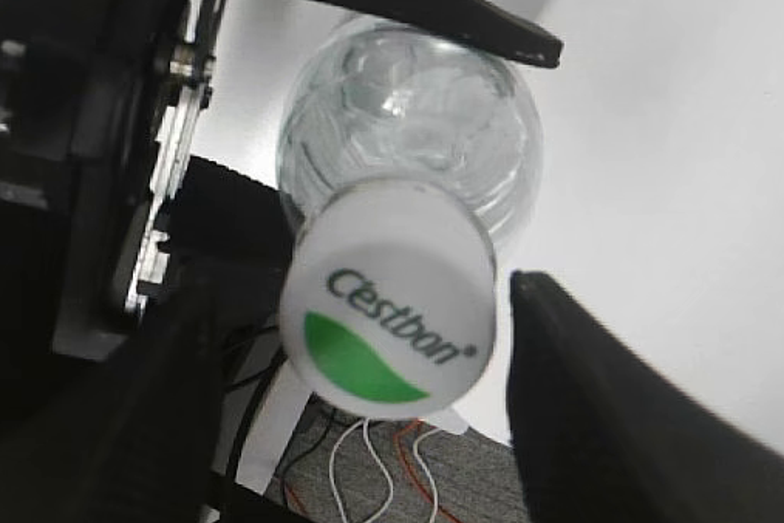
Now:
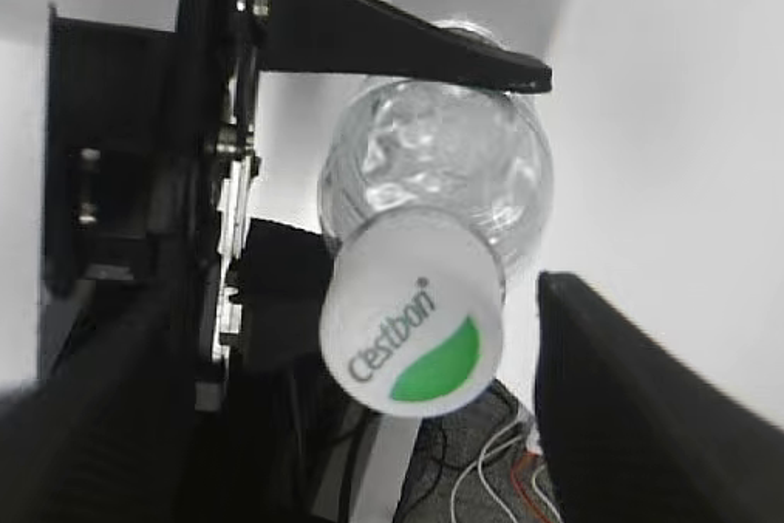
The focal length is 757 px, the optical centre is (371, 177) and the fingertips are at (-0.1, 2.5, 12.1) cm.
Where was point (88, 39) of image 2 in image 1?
out of view
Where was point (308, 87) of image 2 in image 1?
[275, 13]
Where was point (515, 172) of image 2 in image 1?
[506, 149]
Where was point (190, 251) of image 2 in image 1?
[119, 184]
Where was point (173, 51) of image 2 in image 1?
out of view
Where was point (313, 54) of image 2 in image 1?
out of view
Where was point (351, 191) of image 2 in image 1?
[317, 142]
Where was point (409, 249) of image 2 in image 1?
[394, 230]
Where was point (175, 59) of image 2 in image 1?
out of view
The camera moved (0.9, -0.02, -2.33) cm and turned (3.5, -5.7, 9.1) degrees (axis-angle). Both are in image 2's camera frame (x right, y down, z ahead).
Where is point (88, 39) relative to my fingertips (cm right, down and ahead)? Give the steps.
Same point in image 1: out of view, so can't triangulate
Estimated depth: about 16.3 cm
Right of the camera = (x - centre x) * depth / focal length = (88 - 371) * 16.3 / 757 = -6.1 cm
Down from the camera = (y - centre y) * depth / focal length = (39 - 177) * 16.3 / 757 = -3.0 cm
Offset = (right, down, depth) - fingertips = (-6.1, -3.0, 16.3) - (-0.1, 2.5, 12.1) = (-6.0, -5.5, 4.2) cm
Between the fingers? no
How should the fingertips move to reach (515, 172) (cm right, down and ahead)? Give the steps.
Same point in image 1: (506, 149)
Lens distortion: small
Corrected for the turn = (506, 149) rotated by (-3.5, 5.7, -9.1) degrees = (582, 167)
Disparity in x = 582 - 515 = 67 px
Pixels from centre = 582 - 371 = 211 px
Depth = (focal length * move right - pixels from centre * move ahead) / disparity = (757 * 0.9 - 211 * (-2.33)) / 67 = (681.3 - (-491.63)) / 67 = 1172.93 / 67 = 17.5 cm
Right of the camera = (x - centre x) * depth / focal length = (515 - 371) * 17.5 / 757 = 3.3 cm
Down from the camera = (y - centre y) * depth / focal length = (172 - 177) * 17.5 / 757 = -0.1 cm
Offset = (right, down, depth) - fingertips = (3.3, -0.1, 17.5) - (-0.1, 2.5, 12.1) = (3.4, -2.6, 5.4) cm
Between the fingers? no
